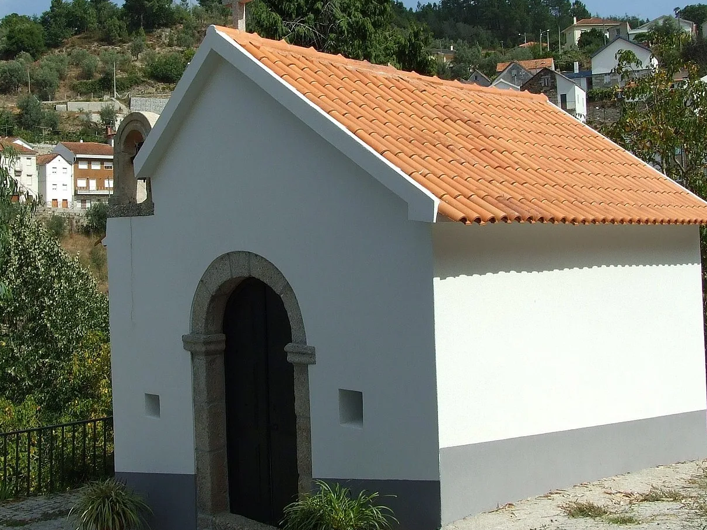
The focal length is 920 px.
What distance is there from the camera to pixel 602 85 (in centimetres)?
6560

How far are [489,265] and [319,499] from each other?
229cm

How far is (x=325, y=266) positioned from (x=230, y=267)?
1193 millimetres

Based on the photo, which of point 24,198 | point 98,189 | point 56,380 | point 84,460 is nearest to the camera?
point 84,460

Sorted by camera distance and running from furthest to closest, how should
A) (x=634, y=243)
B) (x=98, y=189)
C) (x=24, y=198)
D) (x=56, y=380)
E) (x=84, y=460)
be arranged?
(x=98, y=189)
(x=56, y=380)
(x=24, y=198)
(x=84, y=460)
(x=634, y=243)

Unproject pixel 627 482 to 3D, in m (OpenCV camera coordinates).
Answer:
(2.49, 1.98, 8.47)

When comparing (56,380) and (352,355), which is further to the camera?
(56,380)

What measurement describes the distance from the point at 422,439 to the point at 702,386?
12.9 ft

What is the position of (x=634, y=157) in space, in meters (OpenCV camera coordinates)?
(3.28, -1.26, 10.85)

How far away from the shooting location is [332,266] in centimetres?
767

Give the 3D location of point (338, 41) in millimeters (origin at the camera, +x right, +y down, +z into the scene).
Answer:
(-382, -5454, 22400)

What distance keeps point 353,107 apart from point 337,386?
2430 millimetres

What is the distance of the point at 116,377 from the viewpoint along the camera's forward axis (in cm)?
959

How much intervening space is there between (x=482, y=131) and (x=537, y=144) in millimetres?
738

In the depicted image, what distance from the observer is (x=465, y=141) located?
8.54 meters

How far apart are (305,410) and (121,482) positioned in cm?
267

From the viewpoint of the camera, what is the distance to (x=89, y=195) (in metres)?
64.3

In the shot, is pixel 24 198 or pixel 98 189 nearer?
pixel 24 198

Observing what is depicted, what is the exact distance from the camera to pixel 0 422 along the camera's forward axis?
674 inches

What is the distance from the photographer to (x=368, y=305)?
7411mm

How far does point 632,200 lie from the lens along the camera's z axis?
29.2ft

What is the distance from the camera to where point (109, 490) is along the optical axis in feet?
29.0

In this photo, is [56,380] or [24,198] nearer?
[24,198]
